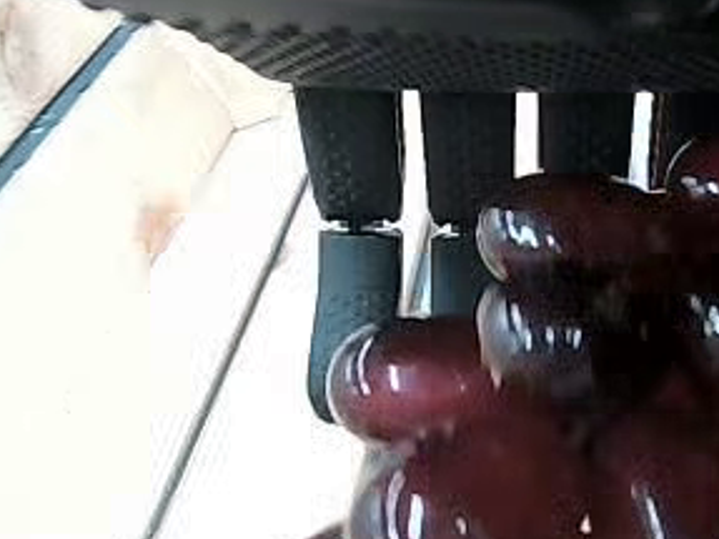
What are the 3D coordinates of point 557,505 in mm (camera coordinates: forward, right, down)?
(76, 21, 25)

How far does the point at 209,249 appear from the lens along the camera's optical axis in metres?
0.319

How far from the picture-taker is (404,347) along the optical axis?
0.096 metres

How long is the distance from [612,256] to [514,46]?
0.030 m

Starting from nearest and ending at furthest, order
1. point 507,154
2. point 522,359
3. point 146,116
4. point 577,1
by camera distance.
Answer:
point 577,1, point 522,359, point 507,154, point 146,116

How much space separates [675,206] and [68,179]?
0.272 m

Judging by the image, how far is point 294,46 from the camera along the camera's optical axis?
78 mm

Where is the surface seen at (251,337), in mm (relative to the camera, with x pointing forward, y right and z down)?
(263, -34, 23)

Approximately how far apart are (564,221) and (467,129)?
0.037m

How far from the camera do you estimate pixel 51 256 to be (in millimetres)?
302

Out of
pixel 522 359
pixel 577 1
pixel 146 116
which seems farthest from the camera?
pixel 146 116

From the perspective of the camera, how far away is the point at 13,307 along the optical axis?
0.287 meters

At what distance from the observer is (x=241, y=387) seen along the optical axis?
246 mm

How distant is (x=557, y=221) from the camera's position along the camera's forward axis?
3.57 inches

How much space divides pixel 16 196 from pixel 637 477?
10.77 inches

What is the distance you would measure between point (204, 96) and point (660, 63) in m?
0.333

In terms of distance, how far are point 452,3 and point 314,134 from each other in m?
0.065

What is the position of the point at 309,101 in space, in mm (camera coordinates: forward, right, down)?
(117, -7, -25)

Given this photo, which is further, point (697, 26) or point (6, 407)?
point (6, 407)

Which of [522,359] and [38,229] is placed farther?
[38,229]

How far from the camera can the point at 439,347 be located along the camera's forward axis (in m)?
0.094

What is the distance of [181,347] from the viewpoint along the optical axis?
275mm

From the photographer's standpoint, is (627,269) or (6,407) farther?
(6,407)
